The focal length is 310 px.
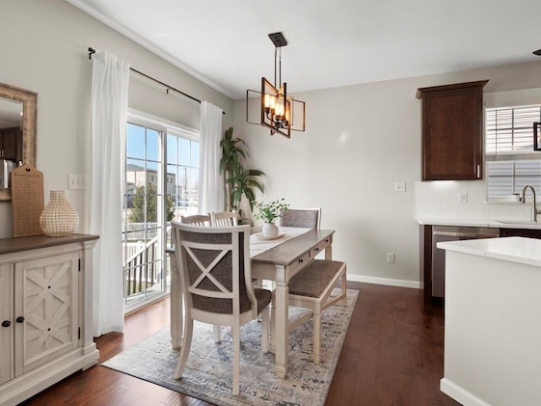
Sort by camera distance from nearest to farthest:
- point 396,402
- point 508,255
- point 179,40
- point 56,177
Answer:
point 508,255
point 396,402
point 56,177
point 179,40

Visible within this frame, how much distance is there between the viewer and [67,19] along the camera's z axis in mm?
2402

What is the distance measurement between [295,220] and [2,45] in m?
3.04

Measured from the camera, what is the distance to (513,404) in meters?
1.55

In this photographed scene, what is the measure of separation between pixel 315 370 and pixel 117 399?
124 centimetres

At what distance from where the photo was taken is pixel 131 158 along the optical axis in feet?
10.4

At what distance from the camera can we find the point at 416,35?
3065 mm

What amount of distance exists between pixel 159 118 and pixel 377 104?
111 inches

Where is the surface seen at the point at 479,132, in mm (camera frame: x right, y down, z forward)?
(2330, -786, 3598)

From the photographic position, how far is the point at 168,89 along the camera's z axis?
11.6ft

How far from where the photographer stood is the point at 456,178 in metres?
3.73

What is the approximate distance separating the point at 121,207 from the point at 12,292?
116 cm

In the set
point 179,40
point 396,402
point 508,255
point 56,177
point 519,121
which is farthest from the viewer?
point 519,121

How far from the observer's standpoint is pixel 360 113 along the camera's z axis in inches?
172

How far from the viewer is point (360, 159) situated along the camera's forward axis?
4.38m

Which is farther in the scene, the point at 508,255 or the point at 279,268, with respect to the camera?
the point at 279,268

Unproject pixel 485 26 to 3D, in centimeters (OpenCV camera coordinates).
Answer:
(193, -159, 291)

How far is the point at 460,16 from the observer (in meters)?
2.74

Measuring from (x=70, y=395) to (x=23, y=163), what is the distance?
1.54 meters

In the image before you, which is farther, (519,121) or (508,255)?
(519,121)

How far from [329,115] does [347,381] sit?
3.47 meters

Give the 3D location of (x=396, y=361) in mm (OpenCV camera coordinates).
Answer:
(905, 1138, 2298)

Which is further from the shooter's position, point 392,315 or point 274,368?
point 392,315
